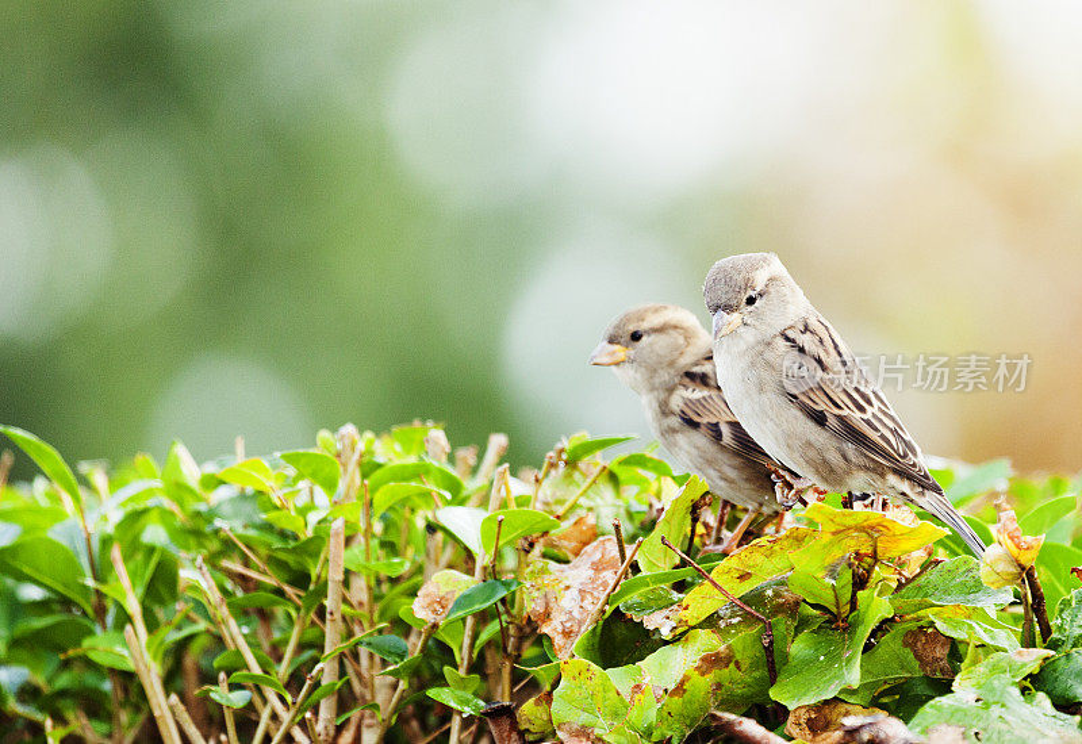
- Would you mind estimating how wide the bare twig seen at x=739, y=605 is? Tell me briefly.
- Best guess: 0.2 centimetres.
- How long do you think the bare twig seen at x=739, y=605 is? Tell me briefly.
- Around 5.5 centimetres long.
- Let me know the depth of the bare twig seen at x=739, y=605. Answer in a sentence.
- It's 44.9 centimetres away.
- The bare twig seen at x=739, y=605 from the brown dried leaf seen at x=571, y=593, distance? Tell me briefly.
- Just about 6.6 centimetres.
